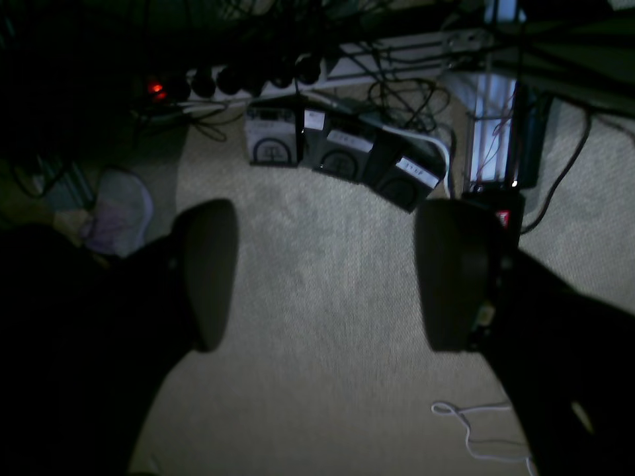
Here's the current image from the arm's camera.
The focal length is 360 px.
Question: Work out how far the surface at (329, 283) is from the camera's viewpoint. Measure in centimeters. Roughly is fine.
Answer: Roughly 76cm from the viewpoint.

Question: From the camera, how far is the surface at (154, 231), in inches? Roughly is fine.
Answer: Around 30in.

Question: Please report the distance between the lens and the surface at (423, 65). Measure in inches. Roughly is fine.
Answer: It's about 20in away.

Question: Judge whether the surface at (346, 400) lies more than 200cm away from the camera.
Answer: nope

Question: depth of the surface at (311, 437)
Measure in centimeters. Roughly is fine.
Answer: About 99cm.

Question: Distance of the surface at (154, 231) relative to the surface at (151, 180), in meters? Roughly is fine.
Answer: approx 0.11m

